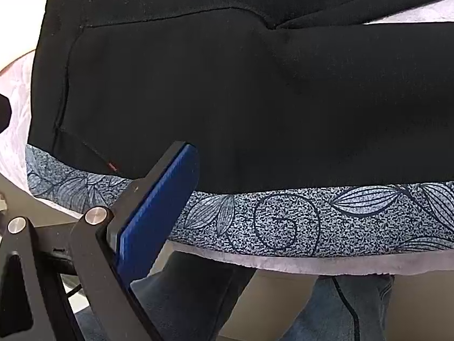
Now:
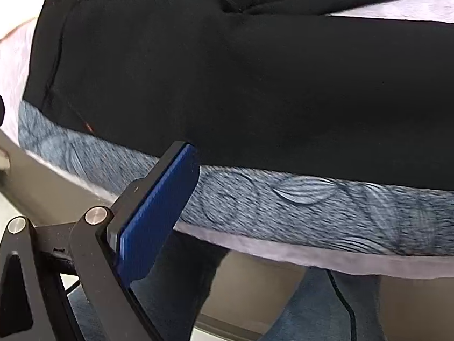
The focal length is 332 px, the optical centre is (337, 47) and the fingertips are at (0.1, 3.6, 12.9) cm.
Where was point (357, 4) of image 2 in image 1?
[395, 10]
